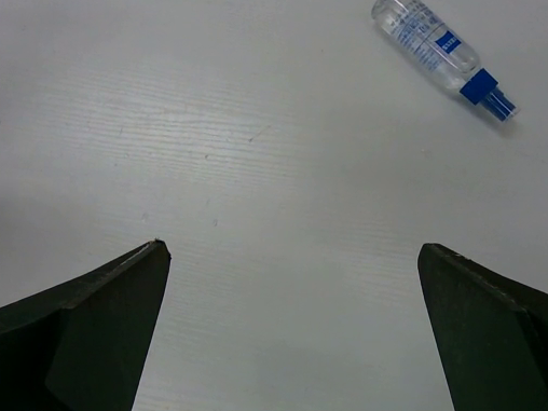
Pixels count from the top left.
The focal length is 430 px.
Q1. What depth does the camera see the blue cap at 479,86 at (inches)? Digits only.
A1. 11.4

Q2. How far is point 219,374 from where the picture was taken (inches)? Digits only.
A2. 11.6

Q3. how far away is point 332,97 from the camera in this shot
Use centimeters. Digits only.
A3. 32.0

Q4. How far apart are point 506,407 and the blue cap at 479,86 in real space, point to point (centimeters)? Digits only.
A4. 25.9

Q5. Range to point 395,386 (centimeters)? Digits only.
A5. 28.5

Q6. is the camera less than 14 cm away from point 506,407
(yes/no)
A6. Yes.

